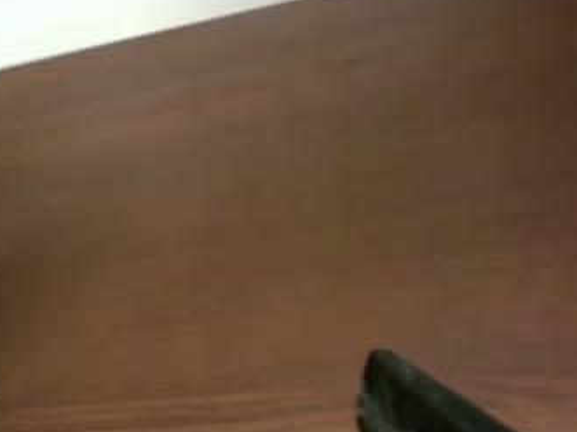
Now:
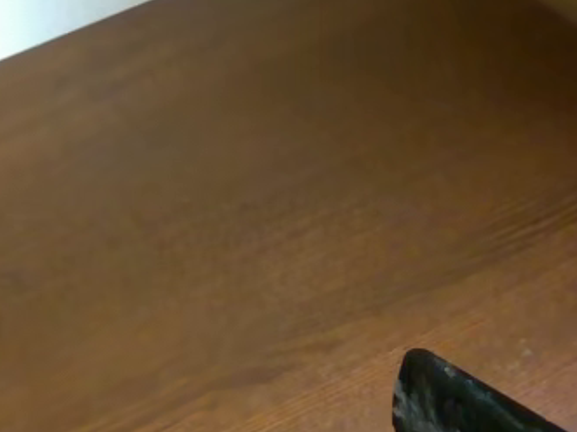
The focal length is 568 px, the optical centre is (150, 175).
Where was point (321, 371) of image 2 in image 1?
[537, 421]
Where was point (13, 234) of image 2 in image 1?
[217, 188]
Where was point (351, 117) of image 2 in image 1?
out of view
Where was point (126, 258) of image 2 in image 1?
[330, 240]
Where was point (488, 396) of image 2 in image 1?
on the gripper
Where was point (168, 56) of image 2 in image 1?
[413, 37]
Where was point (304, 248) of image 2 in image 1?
[541, 280]
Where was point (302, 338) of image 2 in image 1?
[519, 378]
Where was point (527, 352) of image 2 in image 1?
out of view
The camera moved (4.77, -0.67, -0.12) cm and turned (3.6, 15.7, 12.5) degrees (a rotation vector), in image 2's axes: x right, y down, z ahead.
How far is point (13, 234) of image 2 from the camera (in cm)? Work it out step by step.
In image 1: (217, 188)
Lens distortion: small
Without the rotation = (217, 188) rotated by (-3.6, -15.7, -12.5) degrees = (67, 226)
Disparity in x = 67 - 13 = 54 px
Pixels from centre = 67 - 150 = -83 px
Depth = (focal length · move right - pixels from centre · move ahead) / disparity = (568 · 4.77 - (-83) · (-0.12)) / 54 = (2709.36 - 9.96) / 54 = 2699.4 / 54 = 50.0 cm
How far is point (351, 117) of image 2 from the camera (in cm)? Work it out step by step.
In image 1: out of view, so can't triangulate
Depth by eye ≈ 51.3 cm
